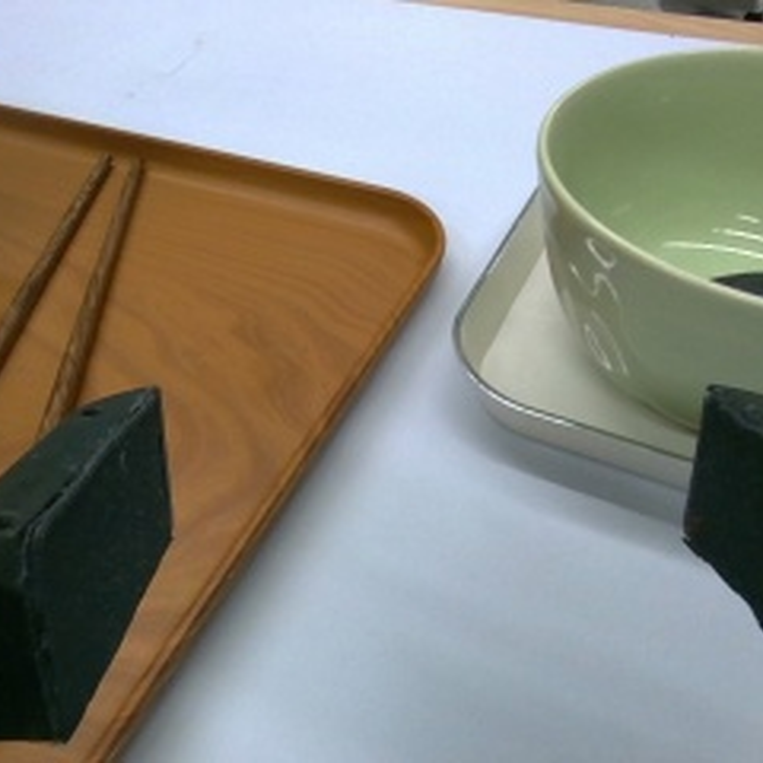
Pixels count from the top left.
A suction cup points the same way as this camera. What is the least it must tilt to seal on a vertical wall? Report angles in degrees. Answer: 47
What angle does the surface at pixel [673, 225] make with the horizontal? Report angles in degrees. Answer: 56
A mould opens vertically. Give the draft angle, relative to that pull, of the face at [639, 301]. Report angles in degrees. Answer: 12
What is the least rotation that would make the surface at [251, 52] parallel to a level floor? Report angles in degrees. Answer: 0
